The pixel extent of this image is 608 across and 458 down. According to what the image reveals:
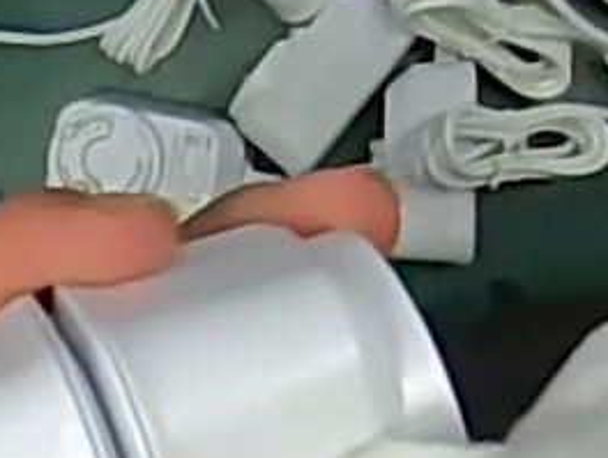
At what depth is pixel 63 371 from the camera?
15.5cm

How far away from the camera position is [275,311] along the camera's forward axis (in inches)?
6.38

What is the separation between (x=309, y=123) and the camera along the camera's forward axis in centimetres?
51.6

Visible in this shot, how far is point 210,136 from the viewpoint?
52.4 centimetres

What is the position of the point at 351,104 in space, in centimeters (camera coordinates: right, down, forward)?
(1.6, -4.2, 51.2)

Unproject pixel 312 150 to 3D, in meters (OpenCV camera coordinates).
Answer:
(0.003, -0.026, 0.515)

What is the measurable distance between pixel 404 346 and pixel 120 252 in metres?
0.034

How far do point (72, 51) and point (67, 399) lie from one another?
416 millimetres

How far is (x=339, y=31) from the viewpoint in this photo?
50.8 centimetres

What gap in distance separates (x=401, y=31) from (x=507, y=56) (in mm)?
46

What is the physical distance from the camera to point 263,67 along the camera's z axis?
0.519m

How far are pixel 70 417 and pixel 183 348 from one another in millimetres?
14

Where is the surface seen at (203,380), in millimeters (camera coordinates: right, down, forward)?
(-10, 16, 158)

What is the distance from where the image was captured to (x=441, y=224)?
0.509 metres

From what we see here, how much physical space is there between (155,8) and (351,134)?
0.274 feet

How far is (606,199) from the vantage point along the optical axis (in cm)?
53.6

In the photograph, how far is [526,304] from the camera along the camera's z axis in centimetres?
50.9
